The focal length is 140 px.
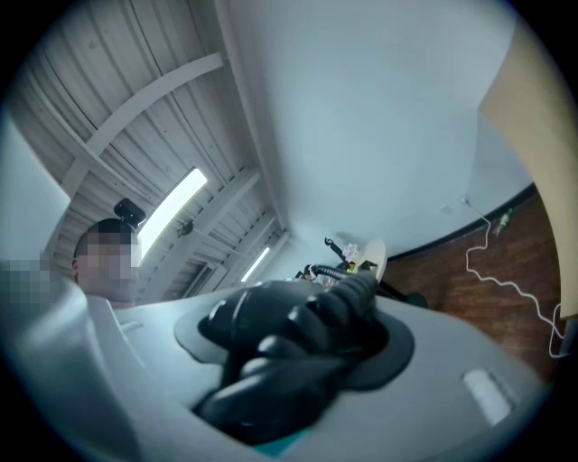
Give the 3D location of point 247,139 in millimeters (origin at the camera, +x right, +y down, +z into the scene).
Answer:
(-547, -1137, 1545)

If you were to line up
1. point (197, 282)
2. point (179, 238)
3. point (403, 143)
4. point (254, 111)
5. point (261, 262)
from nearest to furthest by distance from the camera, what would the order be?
point (403, 143), point (254, 111), point (179, 238), point (197, 282), point (261, 262)

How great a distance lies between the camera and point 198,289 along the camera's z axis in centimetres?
219.2

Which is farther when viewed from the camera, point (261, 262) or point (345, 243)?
point (261, 262)

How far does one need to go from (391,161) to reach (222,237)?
2.89 metres

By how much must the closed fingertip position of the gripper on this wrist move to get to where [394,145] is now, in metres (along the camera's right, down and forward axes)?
(0.728, -0.621, 0.622)

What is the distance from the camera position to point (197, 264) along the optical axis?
2.39 meters

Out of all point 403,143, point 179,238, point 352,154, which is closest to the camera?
point 403,143

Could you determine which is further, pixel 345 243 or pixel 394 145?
pixel 345 243

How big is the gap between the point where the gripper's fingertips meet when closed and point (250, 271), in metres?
3.62

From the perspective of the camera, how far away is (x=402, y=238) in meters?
1.37

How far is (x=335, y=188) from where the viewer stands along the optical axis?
1.50 metres

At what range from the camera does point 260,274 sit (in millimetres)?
4260

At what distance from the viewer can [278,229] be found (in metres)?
4.45

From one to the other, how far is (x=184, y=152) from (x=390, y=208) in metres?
2.27

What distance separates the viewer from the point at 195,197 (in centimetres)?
163.4

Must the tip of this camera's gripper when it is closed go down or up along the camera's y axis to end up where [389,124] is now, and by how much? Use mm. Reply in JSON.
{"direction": "up", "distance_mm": 713}

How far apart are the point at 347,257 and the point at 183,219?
211.7cm

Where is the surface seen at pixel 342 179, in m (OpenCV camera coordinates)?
(0.543, -0.501, 1.321)

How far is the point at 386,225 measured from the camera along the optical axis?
4.561ft

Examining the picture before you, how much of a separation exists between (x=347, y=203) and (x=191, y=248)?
7.109ft

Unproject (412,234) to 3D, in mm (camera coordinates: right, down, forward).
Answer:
(1336, 75, 1204)

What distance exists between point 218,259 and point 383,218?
322.2cm

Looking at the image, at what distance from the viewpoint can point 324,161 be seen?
4.230ft

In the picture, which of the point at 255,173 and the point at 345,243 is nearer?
the point at 255,173

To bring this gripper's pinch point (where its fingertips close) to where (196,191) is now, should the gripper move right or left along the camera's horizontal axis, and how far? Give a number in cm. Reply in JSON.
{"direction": "left", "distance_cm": 82.0}

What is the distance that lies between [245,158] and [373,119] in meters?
1.83
